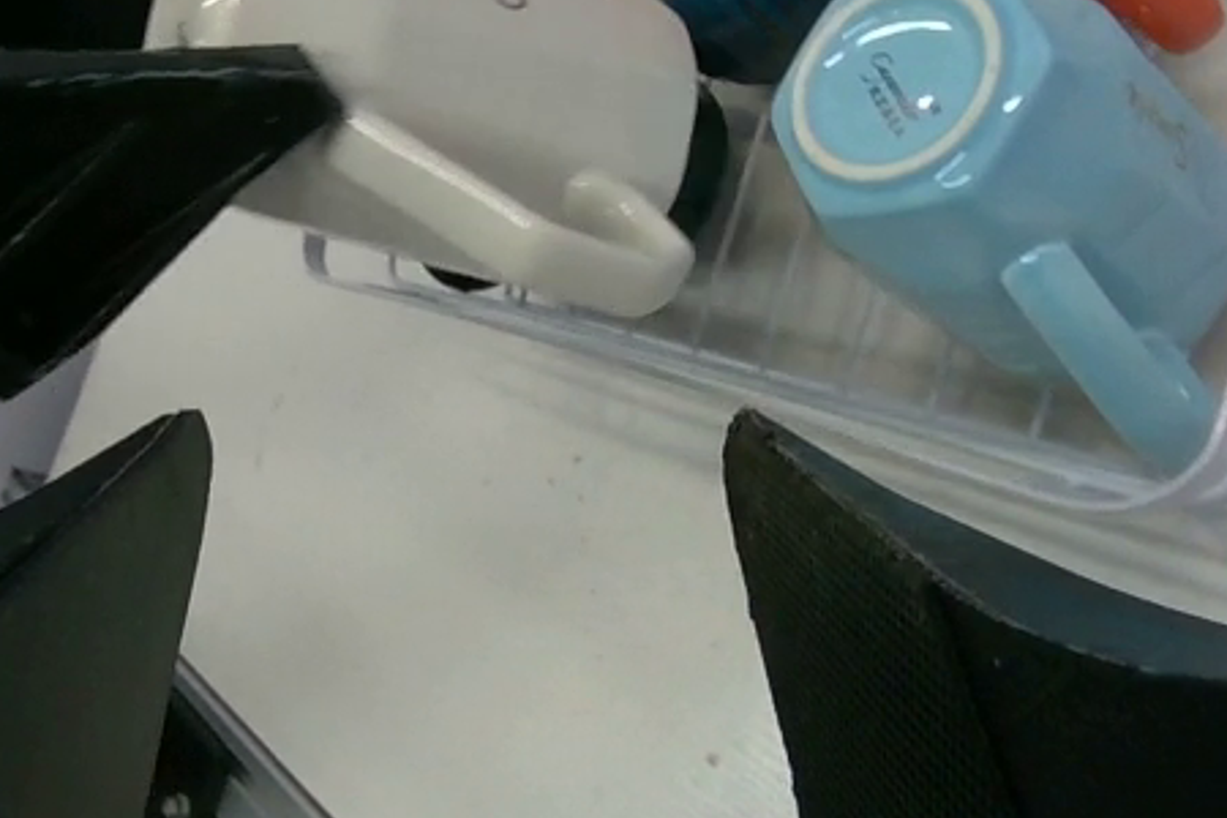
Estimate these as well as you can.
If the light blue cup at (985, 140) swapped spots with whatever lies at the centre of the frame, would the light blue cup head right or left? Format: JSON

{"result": "left"}

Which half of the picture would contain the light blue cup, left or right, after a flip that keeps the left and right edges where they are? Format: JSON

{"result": "right"}

